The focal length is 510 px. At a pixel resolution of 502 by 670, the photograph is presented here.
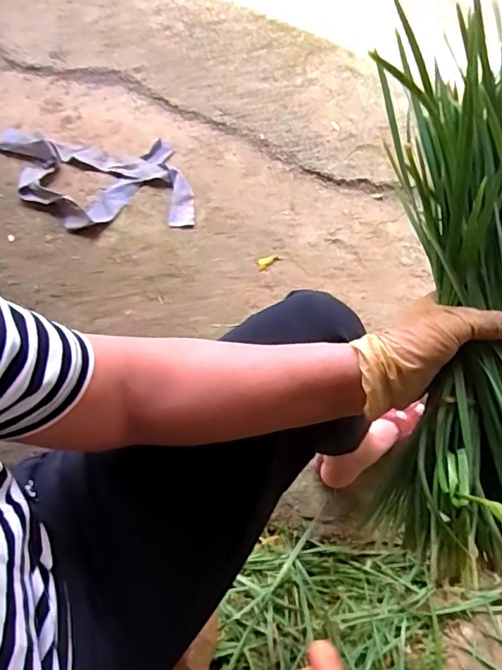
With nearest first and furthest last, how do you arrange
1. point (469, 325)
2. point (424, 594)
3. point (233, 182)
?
point (469, 325) < point (424, 594) < point (233, 182)

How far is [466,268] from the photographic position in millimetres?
361

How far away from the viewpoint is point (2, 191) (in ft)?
3.298

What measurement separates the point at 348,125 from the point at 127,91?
495 mm

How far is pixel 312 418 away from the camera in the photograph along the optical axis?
1.257 ft

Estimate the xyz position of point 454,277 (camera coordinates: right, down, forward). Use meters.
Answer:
(0.143, -0.040, 0.364)

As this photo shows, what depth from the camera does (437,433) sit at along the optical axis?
0.359 m

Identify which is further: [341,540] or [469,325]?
[341,540]

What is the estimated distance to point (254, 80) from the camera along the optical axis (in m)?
1.181

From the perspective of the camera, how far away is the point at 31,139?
1.039 m

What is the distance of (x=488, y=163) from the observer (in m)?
0.335

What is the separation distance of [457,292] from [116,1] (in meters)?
1.258

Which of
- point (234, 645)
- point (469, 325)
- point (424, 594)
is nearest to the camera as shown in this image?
point (469, 325)

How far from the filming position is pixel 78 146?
3.438ft

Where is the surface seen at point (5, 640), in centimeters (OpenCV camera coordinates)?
(-11.2, 14.0, 22.1)

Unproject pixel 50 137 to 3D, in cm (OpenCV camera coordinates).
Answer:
(-41.0, -40.1, 105.3)

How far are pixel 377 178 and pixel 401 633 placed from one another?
842 millimetres

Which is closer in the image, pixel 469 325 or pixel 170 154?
pixel 469 325

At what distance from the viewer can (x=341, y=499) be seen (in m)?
0.784

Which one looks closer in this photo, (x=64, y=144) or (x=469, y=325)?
(x=469, y=325)

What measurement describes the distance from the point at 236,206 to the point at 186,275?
0.192 m

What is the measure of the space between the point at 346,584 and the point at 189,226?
684mm

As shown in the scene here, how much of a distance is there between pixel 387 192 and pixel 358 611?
0.790m
